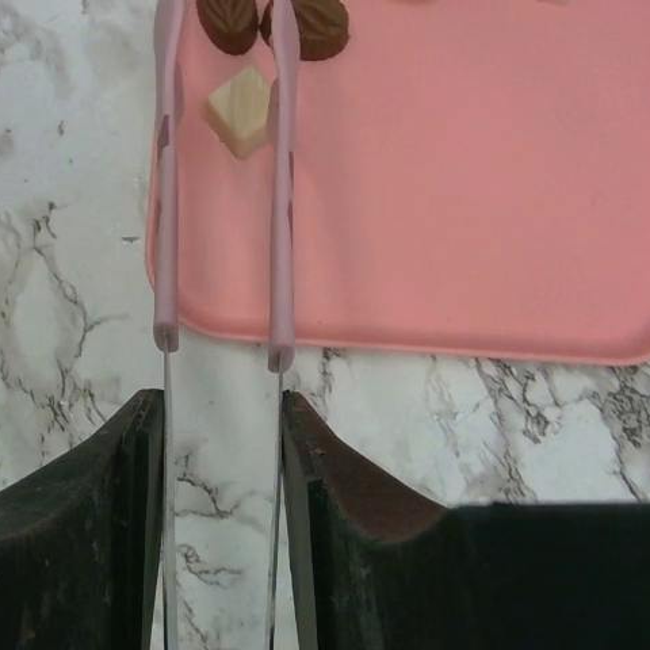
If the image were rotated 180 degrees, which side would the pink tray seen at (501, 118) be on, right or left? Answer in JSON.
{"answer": "left"}
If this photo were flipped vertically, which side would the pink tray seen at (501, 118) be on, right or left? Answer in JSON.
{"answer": "right"}
